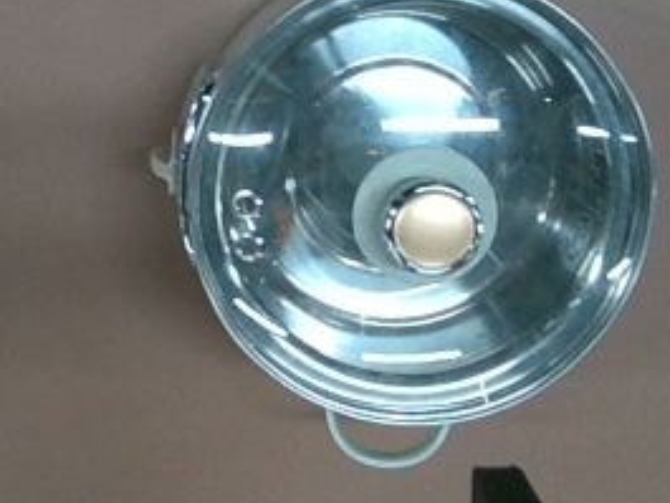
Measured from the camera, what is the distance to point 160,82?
61.2 centimetres

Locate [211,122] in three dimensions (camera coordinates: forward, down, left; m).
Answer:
(0.514, -0.069, 0.066)

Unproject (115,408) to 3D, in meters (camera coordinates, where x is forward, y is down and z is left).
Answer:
(0.668, 0.105, 0.150)

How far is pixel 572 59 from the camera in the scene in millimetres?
506

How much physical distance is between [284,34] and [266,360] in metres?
0.169

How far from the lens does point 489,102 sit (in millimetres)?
597

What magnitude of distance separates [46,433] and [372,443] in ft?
0.724

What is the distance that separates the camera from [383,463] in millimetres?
571

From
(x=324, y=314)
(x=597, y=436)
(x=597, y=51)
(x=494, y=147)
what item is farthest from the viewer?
(x=597, y=436)

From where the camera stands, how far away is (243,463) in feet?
2.246

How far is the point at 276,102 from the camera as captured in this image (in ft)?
1.877

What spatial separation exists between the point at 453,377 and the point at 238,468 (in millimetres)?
198

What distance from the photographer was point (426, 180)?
464 millimetres

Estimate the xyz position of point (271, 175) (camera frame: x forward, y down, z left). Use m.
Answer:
(0.576, -0.045, 0.038)

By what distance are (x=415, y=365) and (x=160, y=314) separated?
186 millimetres

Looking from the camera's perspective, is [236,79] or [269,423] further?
[269,423]

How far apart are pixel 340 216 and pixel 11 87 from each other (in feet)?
0.743

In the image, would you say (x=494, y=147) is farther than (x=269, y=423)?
No

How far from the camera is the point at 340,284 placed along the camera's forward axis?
1.867 feet

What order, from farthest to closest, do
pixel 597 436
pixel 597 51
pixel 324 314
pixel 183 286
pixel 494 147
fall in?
pixel 597 436 > pixel 183 286 > pixel 494 147 > pixel 324 314 > pixel 597 51

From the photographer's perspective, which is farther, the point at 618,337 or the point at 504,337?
the point at 618,337

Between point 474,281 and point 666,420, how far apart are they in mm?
203

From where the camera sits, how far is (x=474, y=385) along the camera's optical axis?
55.5cm
